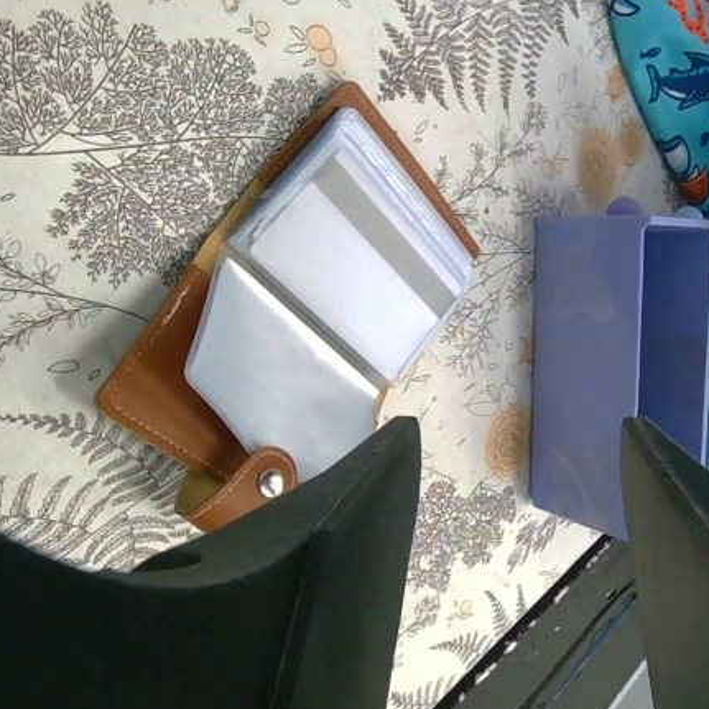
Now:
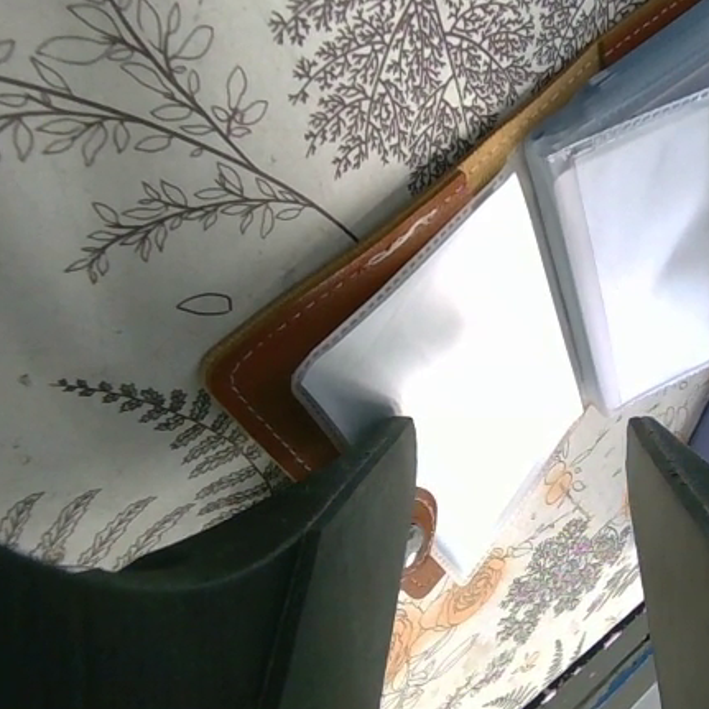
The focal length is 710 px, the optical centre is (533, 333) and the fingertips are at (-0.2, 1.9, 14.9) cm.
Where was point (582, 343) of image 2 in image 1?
[345, 346]
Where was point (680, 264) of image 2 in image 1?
[377, 278]
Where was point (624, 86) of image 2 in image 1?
[274, 194]
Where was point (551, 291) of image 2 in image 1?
[300, 319]
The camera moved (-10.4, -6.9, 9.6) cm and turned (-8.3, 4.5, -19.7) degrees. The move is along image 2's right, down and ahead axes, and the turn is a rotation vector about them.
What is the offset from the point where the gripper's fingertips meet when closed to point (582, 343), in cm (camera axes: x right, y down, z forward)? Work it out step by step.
In image 1: (345, 346)
Lens distortion: small
Corrected for the turn = (345, 346) rotated by (8.3, -4.5, 19.7) degrees = (307, 167)
Parallax in x = 307 - 582 = -275 px
Pixels from centre = 307 - 533 = -226 px
Depth = (focal length × move right - pixels from centre × move ahead) / parallax = (710 × (-10.4) - (-226) × 9.6) / (-275) = (-7384 - (-2169.6)) / (-275) = -5214.4 / (-275) = 19.0 cm
Right of the camera = (x - centre x) × depth / focal length = (582 - 533) × 19.0 / 710 = 1.3 cm
Down from the camera = (y - centre y) × depth / focal length = (343 - 333) × 19.0 / 710 = 0.3 cm
From the fingertips = (right, down, depth) - fingertips = (1.3, 0.3, 19.0) - (-0.2, 1.9, 14.9) = (1.5, -1.6, 4.1) cm
If I closed now, would that point be between the fingertips? no
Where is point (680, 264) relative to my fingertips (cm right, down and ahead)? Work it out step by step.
In image 1: (377, 278)
Lens distortion: small
Corrected for the turn = (377, 278) rotated by (8.3, -4.5, 19.7) degrees = (361, 110)
Parallax in x = 361 - 680 = -319 px
Pixels from centre = 361 - 533 = -172 px
Depth = (focal length × move right - pixels from centre × move ahead) / parallax = (710 × (-10.4) - (-172) × 9.6) / (-319) = (-7384 - (-1651.2)) / (-319) = -5732.8 / (-319) = 18.0 cm
Right of the camera = (x - centre x) × depth / focal length = (680 - 533) × 18.0 / 710 = 3.7 cm
Down from the camera = (y - centre y) × depth / focal length = (264 - 333) × 18.0 / 710 = -1.7 cm
From the fingertips = (right, down, depth) - fingertips = (3.7, -1.7, 18.0) - (-0.2, 1.9, 14.9) = (3.9, -3.6, 3.1) cm
If I closed now, would that point be between the fingertips? no
